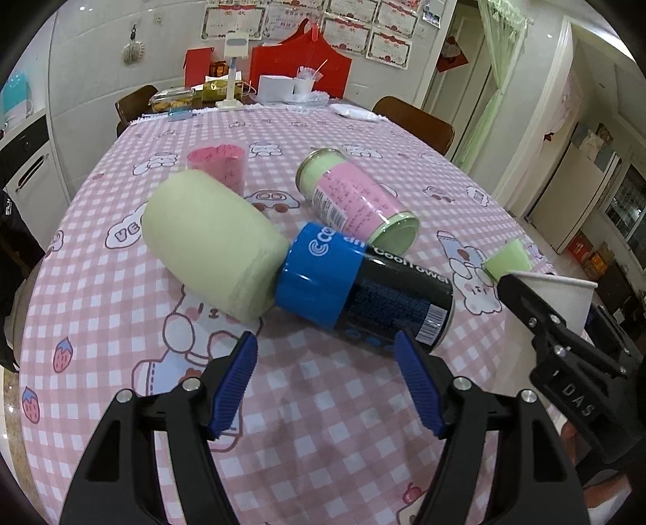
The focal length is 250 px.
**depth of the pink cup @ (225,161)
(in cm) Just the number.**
19.8

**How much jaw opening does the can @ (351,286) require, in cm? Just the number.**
5.9

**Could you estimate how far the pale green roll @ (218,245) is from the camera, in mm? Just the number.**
132

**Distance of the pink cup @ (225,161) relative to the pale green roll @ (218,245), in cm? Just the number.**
11.1

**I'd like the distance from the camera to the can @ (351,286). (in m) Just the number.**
0.141

